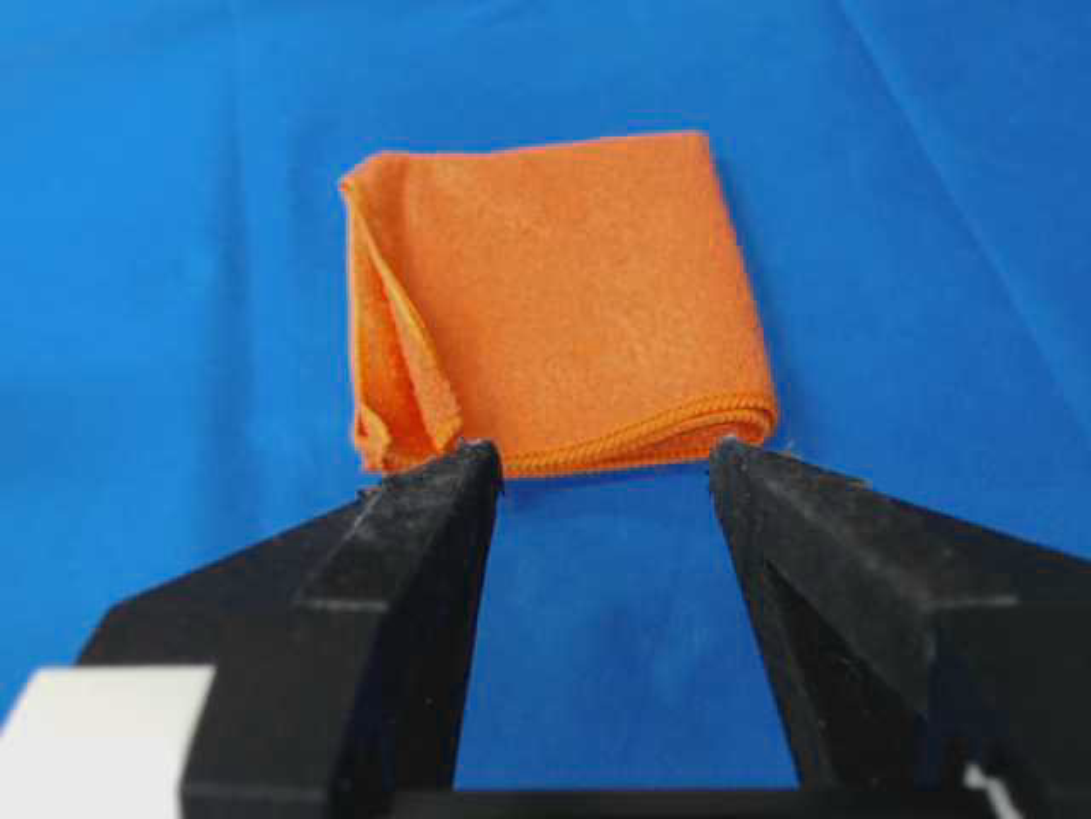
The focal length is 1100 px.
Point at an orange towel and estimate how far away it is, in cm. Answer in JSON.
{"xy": [551, 299], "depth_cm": 40.3}
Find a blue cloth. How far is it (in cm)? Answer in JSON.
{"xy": [899, 144], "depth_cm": 44.8}
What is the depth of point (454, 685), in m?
0.125
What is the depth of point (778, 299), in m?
0.406
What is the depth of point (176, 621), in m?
0.083
